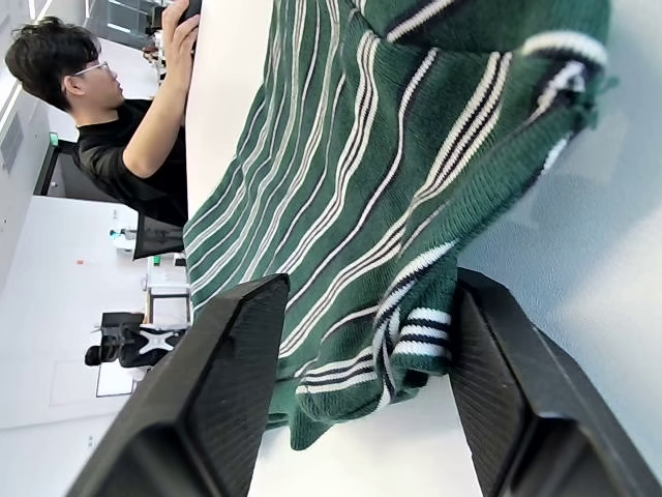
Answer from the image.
(1) What depth would a depth sensor at the camera report for the spot at pixel x=598, y=293, in cm? Number only.
Solution: 7.5
(2) If I drew a straight line from the spot at pixel x=478, y=282 to the spot at pixel x=306, y=115, how long would it be, in cm? Number only.
Solution: 16.1
(3) Please tell me the depth of the spot at pixel x=80, y=78 as seen from the camera. (Unit: cm) Number only.
Solution: 88.3
(4) Which sits further from the lens, the spot at pixel x=615, y=119 or the spot at pixel x=306, y=115?
Solution: spot at pixel x=306, y=115
